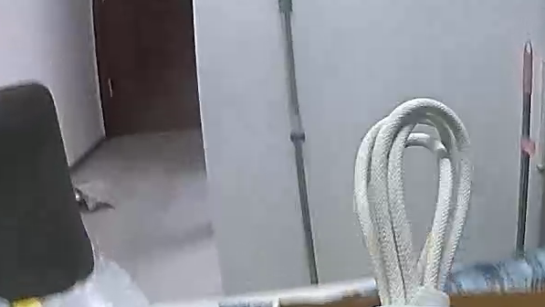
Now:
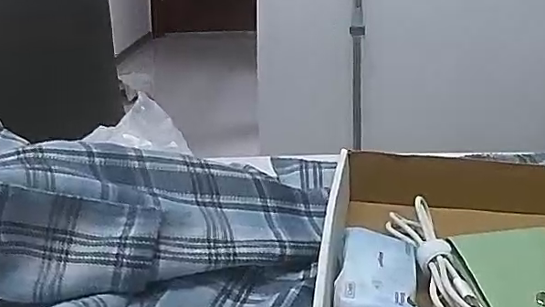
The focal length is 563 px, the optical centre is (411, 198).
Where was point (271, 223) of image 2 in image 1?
out of view
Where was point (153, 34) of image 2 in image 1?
[107, 137]
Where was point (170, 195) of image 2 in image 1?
out of view
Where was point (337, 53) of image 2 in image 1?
[281, 159]
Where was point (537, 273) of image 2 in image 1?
out of view
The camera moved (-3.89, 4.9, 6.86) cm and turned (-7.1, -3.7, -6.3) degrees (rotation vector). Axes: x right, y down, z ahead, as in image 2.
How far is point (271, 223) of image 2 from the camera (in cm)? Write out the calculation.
Same point in image 1: out of view, so can't triangulate
Estimated depth ≈ 33.5 cm
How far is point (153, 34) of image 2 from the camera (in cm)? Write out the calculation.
Same point in image 1: (107, 137)
Lens distortion: too large to triangulate
Estimated depth ≈ 373.8 cm
